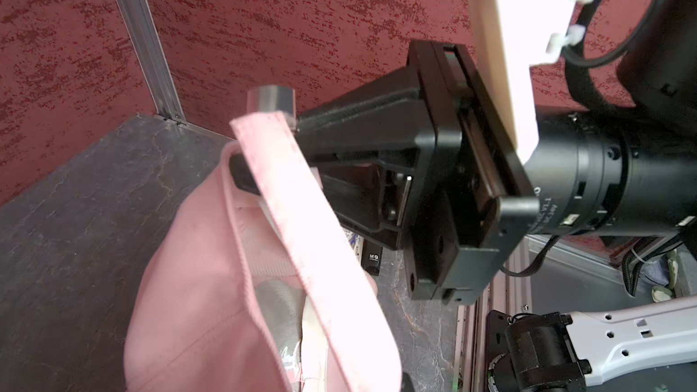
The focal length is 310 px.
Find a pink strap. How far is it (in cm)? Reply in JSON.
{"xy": [306, 222], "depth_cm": 7.9}
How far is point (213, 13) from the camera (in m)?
0.521
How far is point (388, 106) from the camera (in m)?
0.121
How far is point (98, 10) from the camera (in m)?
0.499
